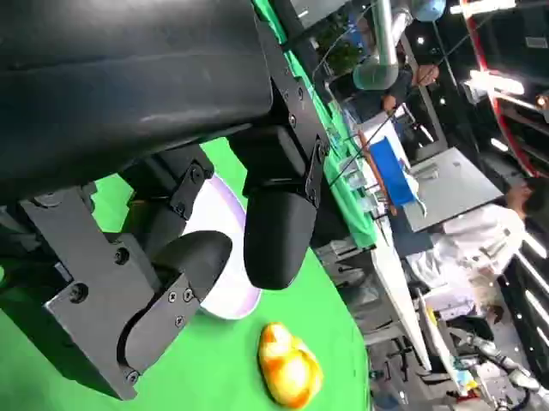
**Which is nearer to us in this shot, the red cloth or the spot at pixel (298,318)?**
This photo doesn't show any red cloth.

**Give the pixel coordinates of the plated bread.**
No plated bread in view, so I can't say.

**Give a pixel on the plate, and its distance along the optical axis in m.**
(233,287), 0.417 meters

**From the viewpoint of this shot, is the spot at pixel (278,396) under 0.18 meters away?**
no

